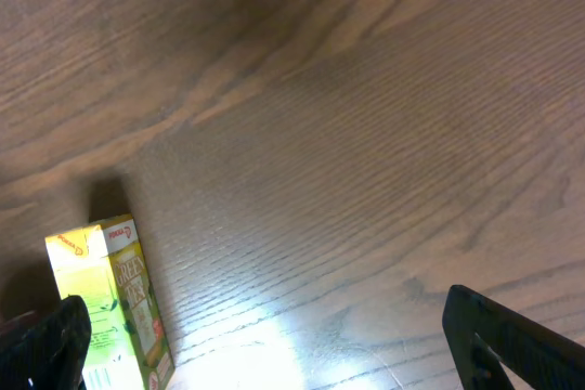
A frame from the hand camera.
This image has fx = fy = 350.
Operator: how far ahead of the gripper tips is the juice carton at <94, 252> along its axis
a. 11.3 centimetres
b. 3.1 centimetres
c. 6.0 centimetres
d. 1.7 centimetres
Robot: a
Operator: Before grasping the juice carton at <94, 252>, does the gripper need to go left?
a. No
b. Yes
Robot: b
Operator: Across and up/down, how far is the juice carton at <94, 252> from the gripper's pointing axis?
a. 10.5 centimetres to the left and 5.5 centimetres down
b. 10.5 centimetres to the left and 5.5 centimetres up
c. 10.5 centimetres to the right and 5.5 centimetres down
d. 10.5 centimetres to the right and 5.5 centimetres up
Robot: a
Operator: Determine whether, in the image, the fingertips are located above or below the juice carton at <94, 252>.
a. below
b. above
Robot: a
